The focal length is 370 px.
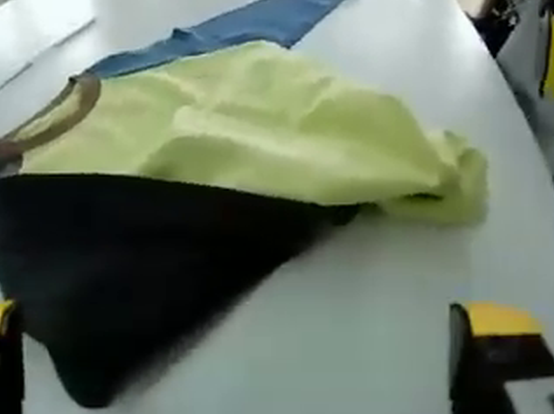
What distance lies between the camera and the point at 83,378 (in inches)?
5.17

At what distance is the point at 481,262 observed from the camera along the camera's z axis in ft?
0.602

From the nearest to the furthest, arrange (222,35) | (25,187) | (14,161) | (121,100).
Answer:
1. (25,187)
2. (14,161)
3. (121,100)
4. (222,35)

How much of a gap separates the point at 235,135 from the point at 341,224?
0.077 meters

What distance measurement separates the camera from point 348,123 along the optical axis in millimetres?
198

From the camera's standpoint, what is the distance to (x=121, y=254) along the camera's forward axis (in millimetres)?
163

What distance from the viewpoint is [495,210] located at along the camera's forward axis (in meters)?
0.207

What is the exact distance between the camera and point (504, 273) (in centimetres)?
17.7

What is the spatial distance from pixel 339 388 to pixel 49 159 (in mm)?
249

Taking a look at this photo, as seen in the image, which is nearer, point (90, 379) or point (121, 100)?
point (90, 379)

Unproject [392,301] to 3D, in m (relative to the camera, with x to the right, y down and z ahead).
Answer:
(0.057, 0.047, 0.173)

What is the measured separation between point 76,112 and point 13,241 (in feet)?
0.510

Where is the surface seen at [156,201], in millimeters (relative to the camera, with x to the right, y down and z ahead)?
(-57, -2, 170)

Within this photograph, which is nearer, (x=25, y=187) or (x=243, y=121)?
(x=25, y=187)

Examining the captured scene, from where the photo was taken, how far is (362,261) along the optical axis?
189 millimetres

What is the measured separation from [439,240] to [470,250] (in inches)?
0.80

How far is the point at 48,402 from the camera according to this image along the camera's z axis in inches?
5.15

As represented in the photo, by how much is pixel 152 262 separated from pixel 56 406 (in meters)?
0.087

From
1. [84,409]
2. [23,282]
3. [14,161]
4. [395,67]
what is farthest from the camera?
[395,67]

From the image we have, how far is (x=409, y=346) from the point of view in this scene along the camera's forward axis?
6.14 inches

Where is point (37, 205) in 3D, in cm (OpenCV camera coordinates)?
(-14.0, 0.3, 18.5)

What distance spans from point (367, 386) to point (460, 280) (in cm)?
7.6

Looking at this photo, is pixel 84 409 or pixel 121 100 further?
pixel 121 100
